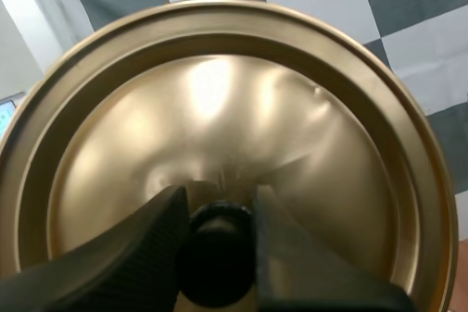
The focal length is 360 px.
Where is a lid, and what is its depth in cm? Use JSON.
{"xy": [220, 98], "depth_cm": 14.9}
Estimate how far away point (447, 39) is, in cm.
59.1
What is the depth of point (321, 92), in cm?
15.2
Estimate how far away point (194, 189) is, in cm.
14.3
